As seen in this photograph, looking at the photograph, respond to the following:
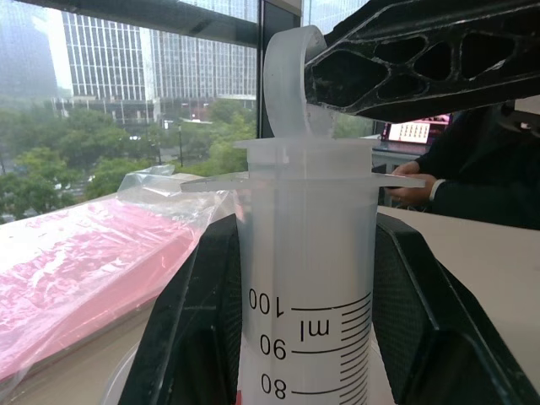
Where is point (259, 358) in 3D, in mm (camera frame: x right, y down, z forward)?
(-3, 39, 82)

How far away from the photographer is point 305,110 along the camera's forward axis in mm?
80

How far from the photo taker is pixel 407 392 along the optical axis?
0.211 ft

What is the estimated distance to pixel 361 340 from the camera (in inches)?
3.24

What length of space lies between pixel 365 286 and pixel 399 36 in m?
0.057

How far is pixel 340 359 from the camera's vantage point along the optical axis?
0.261 ft

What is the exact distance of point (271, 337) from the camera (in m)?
0.080

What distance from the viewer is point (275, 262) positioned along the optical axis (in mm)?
77

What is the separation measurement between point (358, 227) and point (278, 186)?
0.021m

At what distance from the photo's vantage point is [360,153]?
0.253 feet

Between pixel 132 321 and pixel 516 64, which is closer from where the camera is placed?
pixel 516 64

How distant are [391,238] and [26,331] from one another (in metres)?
0.242

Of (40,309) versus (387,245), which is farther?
(40,309)

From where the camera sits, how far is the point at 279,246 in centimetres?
7.7

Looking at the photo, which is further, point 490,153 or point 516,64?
point 490,153

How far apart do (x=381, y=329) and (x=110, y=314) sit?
233 millimetres

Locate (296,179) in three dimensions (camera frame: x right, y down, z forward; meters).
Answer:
(0.006, -0.005, 0.074)

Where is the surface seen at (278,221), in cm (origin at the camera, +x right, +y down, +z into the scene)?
(0.2, 0.4, 7.6)

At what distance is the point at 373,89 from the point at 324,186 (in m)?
0.030

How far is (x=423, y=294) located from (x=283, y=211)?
3.3cm

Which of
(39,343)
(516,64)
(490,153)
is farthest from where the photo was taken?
(490,153)

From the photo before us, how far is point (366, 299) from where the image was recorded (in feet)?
0.267

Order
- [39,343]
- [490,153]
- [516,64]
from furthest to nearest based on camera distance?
[490,153] > [39,343] > [516,64]
